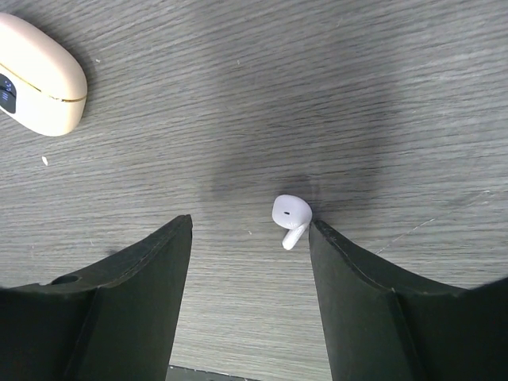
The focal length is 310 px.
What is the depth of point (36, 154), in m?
0.187
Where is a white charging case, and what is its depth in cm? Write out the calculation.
Position in the image: (43, 81)
Edges: (43, 32), (43, 134)
Apparent span = 134 - 32 = 102 px
Physical span ≈ 4.6 cm
Distance from the camera = focal length * physical span / apparent span = 310 * 4.6 / 102 = 14.0 cm
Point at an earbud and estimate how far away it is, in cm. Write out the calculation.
Position in the image: (291, 213)
Edges: (273, 209), (304, 231)
Apparent span = sqrt((304 - 273)^2 + (231 - 209)^2) = 38 px
Physical span ≈ 1.8 cm
Distance from the camera = focal length * physical span / apparent span = 310 * 1.8 / 38 = 14.7 cm
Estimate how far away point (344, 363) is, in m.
0.092
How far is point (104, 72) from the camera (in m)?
0.146
